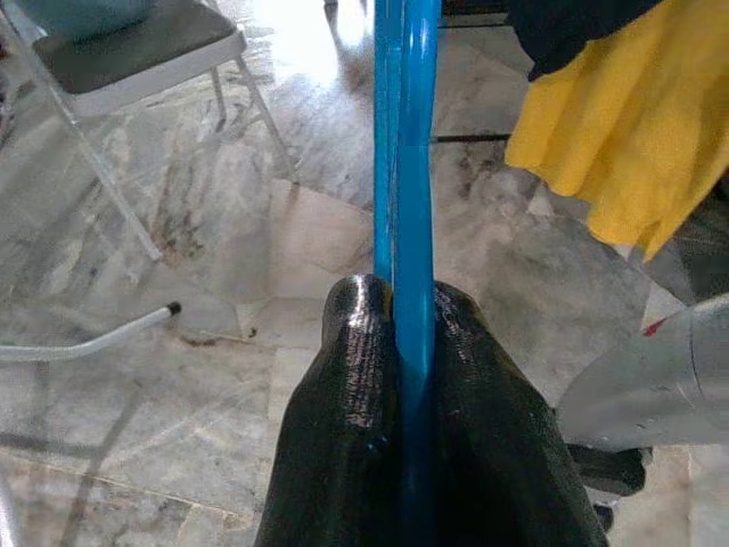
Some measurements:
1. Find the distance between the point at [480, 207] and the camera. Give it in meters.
Estimated at 1.127 m.
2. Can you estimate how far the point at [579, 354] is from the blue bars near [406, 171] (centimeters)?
That's roughly 91.5 cm.
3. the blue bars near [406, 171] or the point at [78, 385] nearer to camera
Looks like the blue bars near [406, 171].
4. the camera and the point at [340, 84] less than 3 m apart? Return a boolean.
true
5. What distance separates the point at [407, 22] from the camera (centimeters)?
It's about 7.7 cm away.
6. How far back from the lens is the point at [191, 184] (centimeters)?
Close to 124.5 cm.
